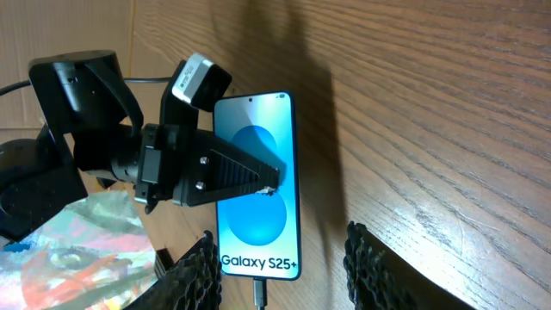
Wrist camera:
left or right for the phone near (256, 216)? Left
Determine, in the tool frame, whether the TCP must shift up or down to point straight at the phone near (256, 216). Down
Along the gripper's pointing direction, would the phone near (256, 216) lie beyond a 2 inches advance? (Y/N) Y
